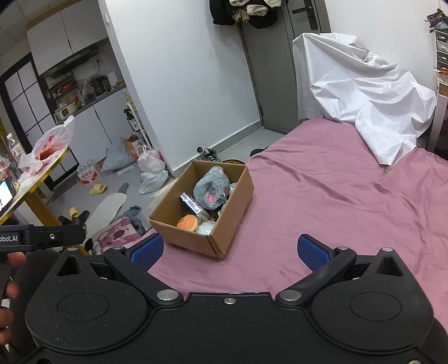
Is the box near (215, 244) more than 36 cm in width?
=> nope
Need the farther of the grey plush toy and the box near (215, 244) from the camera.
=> The grey plush toy, by depth.
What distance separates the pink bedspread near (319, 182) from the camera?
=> The pink bedspread sits about 45.4 cm away.
